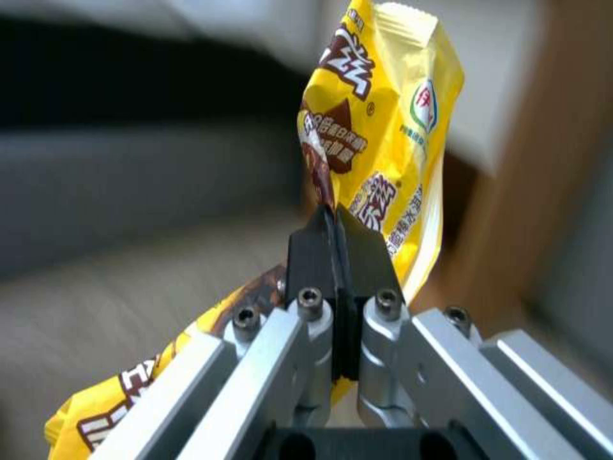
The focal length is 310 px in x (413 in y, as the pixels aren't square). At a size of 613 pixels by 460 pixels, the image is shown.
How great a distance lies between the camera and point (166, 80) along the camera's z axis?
19.40 inches

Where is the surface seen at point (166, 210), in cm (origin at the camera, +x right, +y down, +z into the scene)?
(-26.4, -2.8, 58.2)

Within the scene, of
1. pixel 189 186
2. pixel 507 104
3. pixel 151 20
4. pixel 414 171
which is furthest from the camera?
pixel 189 186

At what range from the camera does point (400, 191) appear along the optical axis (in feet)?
0.497

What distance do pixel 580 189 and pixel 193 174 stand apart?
0.597 meters

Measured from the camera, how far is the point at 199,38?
18.98 inches

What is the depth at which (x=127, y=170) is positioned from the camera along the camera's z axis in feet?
1.710

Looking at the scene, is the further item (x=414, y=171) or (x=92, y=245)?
(x=92, y=245)

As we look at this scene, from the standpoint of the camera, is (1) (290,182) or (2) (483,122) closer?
(2) (483,122)

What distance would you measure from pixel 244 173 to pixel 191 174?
4.20 inches

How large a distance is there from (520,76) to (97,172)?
591 millimetres

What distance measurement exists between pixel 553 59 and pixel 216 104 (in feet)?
1.547

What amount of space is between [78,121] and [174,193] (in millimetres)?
165

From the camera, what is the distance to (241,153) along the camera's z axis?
616 millimetres

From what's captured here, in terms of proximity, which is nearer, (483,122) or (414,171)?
(414,171)

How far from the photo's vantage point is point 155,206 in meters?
0.568

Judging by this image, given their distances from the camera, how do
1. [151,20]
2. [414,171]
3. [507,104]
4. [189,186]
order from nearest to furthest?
[414,171]
[507,104]
[151,20]
[189,186]

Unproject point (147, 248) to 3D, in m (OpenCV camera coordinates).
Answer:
(-0.307, 0.027, 0.594)

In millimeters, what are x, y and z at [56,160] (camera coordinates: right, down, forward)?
(-382, -80, 468)

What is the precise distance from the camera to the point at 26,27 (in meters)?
0.391

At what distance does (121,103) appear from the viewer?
47.9 cm

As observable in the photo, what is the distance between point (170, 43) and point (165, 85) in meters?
0.051

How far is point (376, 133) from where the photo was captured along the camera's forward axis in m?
0.155
